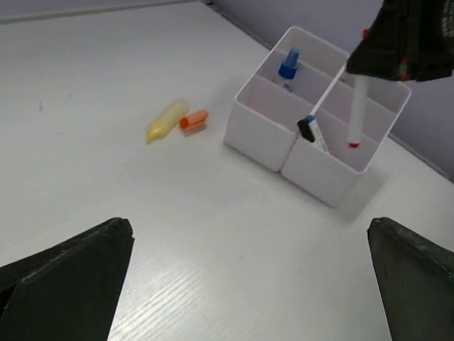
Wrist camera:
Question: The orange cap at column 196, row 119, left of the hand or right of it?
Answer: Left, that's it.

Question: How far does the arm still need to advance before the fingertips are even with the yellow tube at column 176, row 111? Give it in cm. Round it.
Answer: It's 34 cm.

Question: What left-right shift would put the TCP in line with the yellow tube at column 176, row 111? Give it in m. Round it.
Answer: 0.11 m left, approximately.

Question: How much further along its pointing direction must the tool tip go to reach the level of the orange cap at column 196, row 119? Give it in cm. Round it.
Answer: 32 cm ahead.

